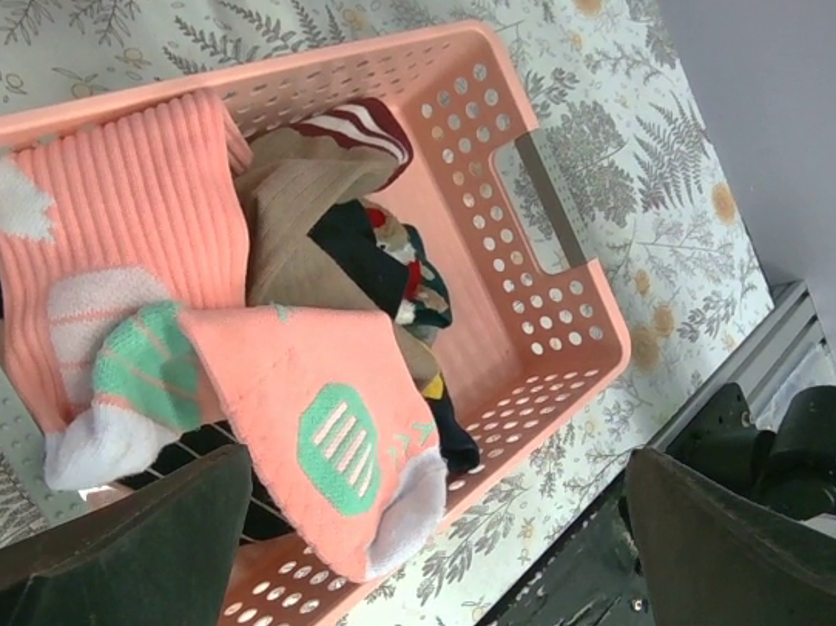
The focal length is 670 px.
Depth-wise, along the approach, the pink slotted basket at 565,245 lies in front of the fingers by 22.3 centimetres.
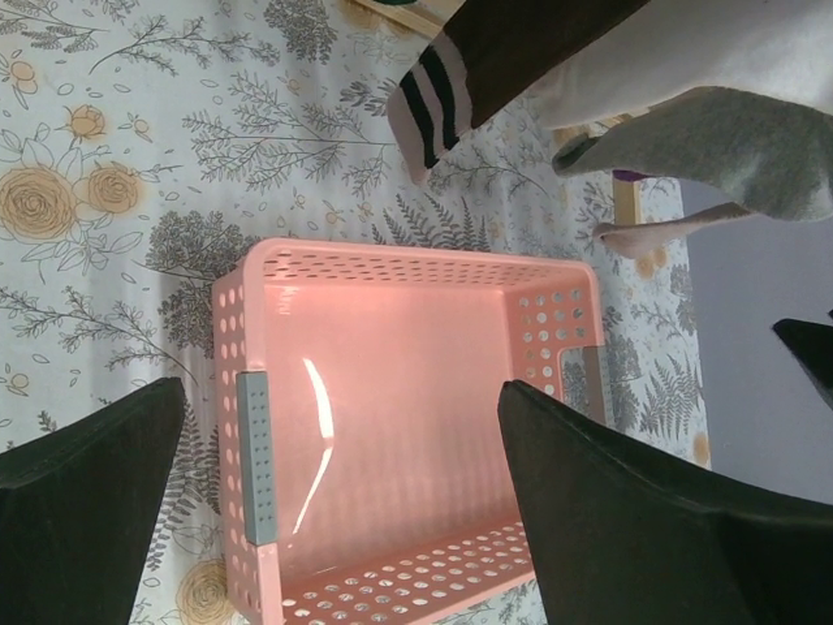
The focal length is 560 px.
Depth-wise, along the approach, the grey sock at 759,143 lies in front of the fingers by 15.0 centimetres.
